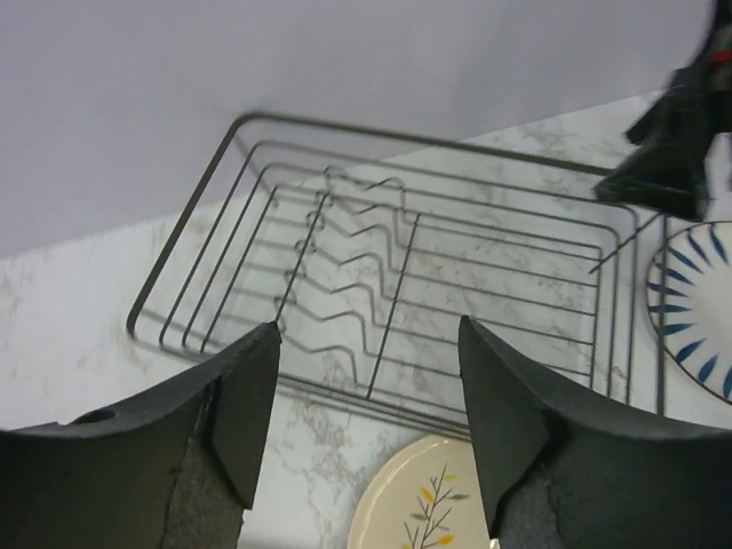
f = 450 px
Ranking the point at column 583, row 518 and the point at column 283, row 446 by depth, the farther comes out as the point at column 283, row 446.
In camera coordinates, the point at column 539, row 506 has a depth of 7.7 cm.
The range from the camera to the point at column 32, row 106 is 38.0 cm.
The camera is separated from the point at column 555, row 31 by 45.5 cm.
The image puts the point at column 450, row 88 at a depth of 48.4 cm.
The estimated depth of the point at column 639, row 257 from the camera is 47.5 cm.
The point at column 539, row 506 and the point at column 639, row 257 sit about 47.8 cm from each other.
